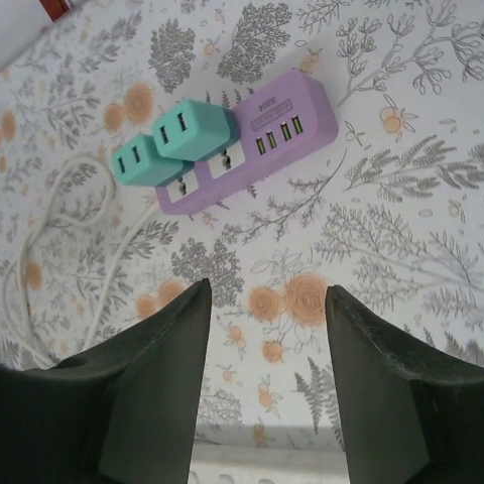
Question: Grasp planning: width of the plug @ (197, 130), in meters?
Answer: 0.057

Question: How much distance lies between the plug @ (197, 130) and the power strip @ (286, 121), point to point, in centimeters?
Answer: 6.0

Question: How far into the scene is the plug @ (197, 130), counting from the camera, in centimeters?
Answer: 25.0

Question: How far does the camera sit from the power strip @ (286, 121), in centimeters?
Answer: 26.5

